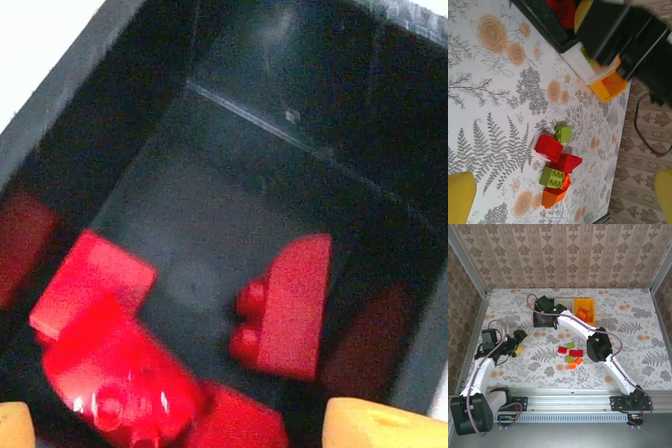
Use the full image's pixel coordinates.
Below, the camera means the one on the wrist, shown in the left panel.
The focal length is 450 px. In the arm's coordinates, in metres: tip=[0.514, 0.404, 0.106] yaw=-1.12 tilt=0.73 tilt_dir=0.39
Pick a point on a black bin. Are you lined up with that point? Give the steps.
Black bin: at (73, 124)
Spot straight below the gripper: (170, 410)
Error right in the picture ≈ -0.027 m
Error up in the picture ≈ 0.079 m
Picture right, in the arm's axes = (cos(yaw), sin(yaw)) = (cos(-1.12), sin(-1.12)) = (0.436, -0.900)
Picture up, in the arm's axes = (-sin(yaw), cos(yaw)) = (0.900, 0.436)
Move = error right × picture right + error up × picture up = -0.027 × (0.436, -0.900) + 0.079 × (0.900, 0.436) = (0.059, 0.059) m
Target = tip + move = (0.514, 0.404) + (0.059, 0.059) = (0.573, 0.463) m
Length of the move = √(0.059² + 0.059²) = 0.083 m
Lined up (within 0.02 m)? 0.083 ≥ 0.02, so no
